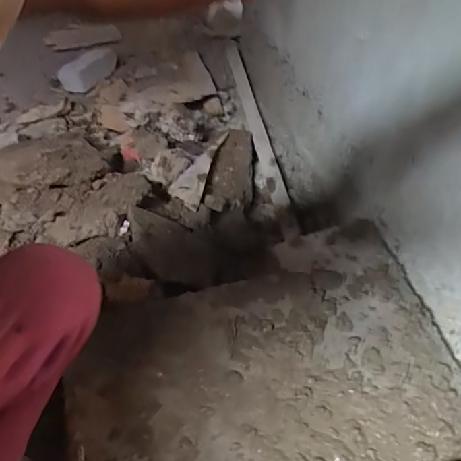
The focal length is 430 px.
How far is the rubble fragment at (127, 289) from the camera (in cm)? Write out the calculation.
Edges: (101, 283), (154, 283)
Real size ~ 9.2 cm
Size in the image = 154 - 101 = 53 px
Depth = focal length * real size / size in the image = 430 * 9.2 / 53 = 74.6 cm
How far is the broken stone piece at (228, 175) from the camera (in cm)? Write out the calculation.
Edges: (231, 129), (231, 209)
Real size ~ 22.1 cm
Size in the image = 209 - 129 = 80 px
Depth = focal length * real size / size in the image = 430 * 22.1 / 80 = 118.8 cm
